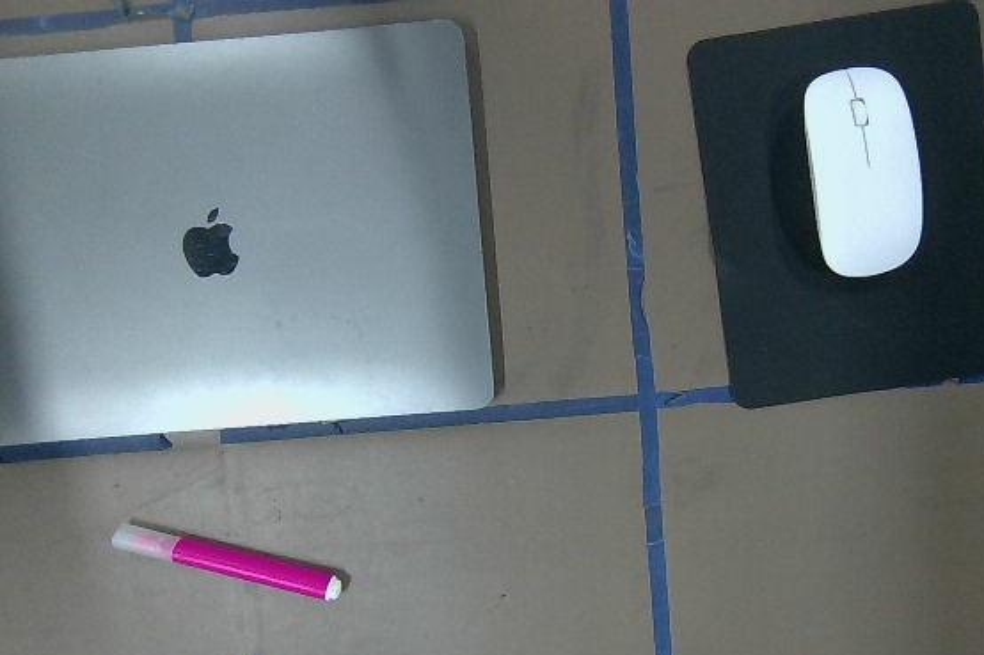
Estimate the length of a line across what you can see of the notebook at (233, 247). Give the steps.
True size ≈ 21.3 cm
Edge pixels: (216, 41), (248, 425)
Size in pixels = √((248 - 216)² + (425 - 41)²) = 385 px
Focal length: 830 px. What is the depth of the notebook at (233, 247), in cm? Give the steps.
Distance from the camera = focal length · true size / size in pixels = 830 · 21.3 / 385 = 45.9 cm
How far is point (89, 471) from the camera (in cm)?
48.7
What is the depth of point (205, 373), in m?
0.474
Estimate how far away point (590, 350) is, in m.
0.479
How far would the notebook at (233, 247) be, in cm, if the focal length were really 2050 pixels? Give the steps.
Distance from the camera = focal length · true size / size in pixels = 2050 · 21.3 / 385 = 113.4 cm
